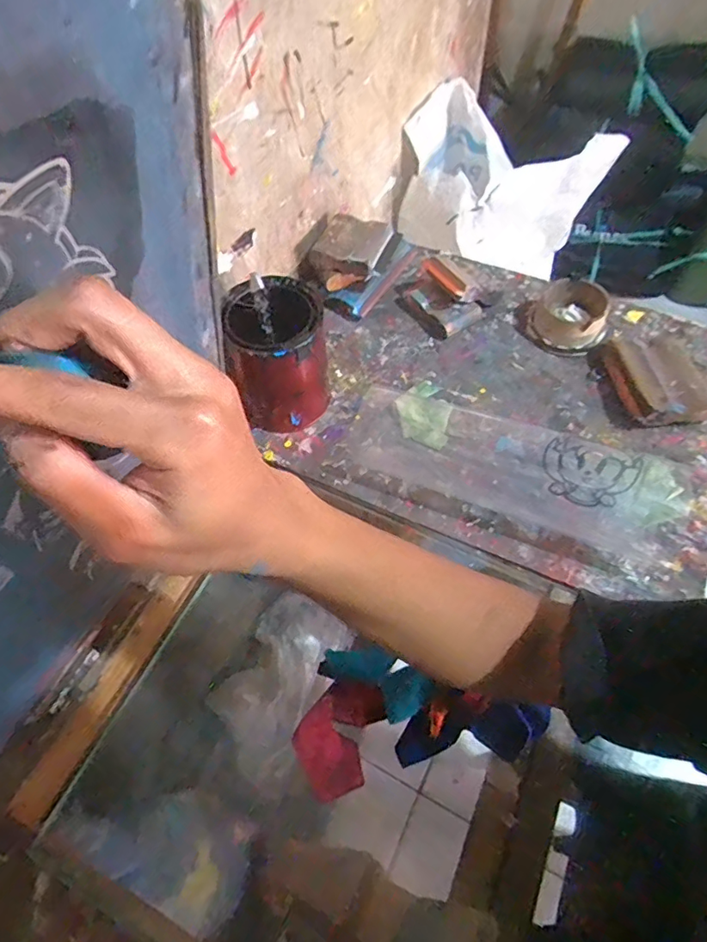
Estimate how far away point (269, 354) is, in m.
0.521
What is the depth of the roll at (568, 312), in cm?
66.4
